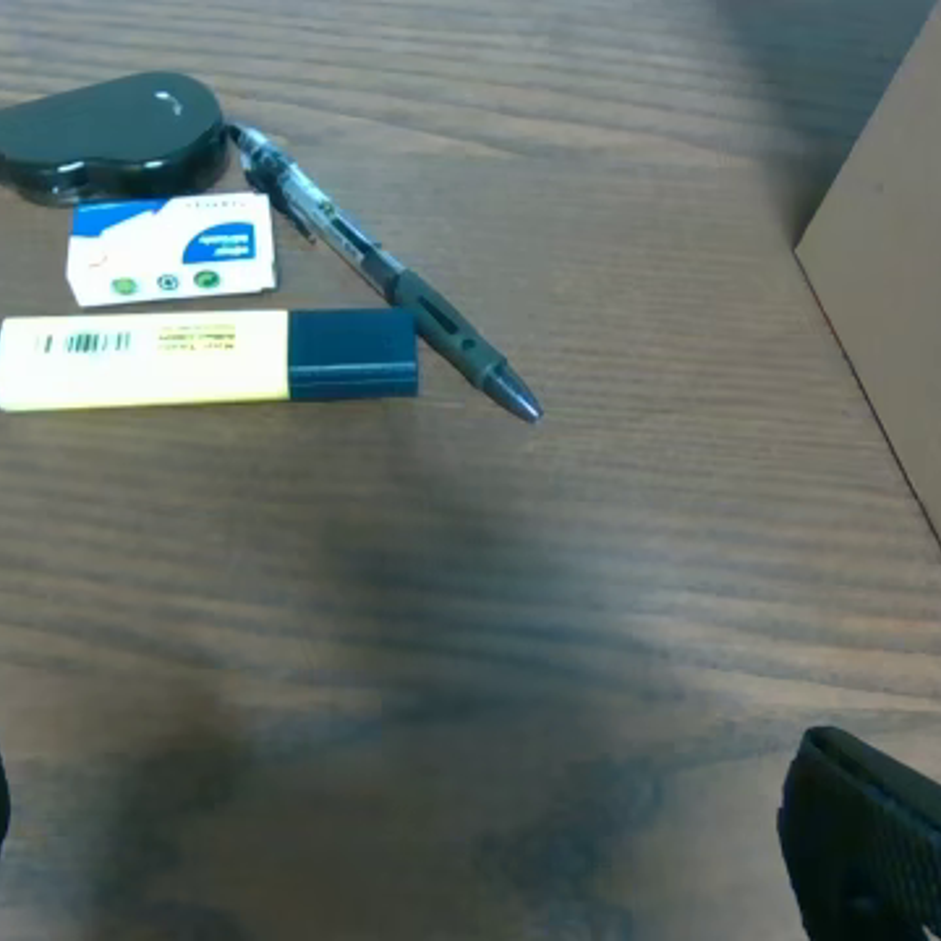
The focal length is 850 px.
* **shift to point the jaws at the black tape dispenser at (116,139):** Left 3.2 in, up 2.0 in
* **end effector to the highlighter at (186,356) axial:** 5.3 in
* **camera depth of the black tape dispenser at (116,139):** 10.0 in
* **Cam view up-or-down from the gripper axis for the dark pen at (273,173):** Up
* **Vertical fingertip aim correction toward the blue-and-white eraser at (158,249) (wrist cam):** Up
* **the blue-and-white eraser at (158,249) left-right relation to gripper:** Left
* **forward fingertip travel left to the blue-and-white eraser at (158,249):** 6.5 in
